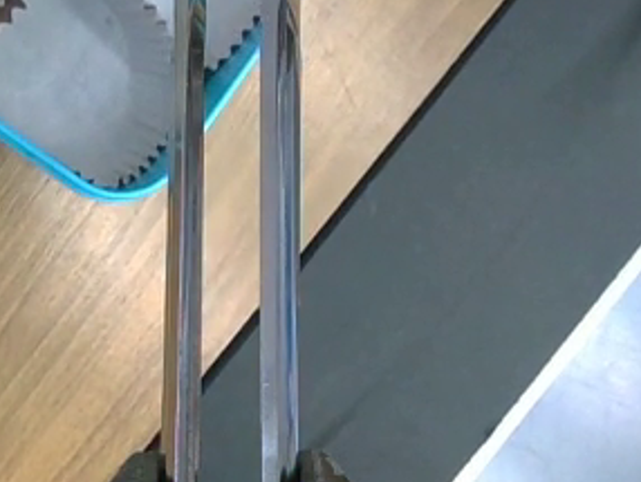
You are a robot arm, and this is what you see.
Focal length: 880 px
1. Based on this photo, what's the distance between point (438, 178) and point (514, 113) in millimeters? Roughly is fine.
40 mm
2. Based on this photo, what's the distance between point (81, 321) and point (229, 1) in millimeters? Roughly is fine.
115 mm
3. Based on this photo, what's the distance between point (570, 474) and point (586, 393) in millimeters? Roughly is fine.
39 mm
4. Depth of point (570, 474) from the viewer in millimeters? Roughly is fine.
402 mm
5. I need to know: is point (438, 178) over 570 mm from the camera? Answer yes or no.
no
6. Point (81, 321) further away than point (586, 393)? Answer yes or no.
no
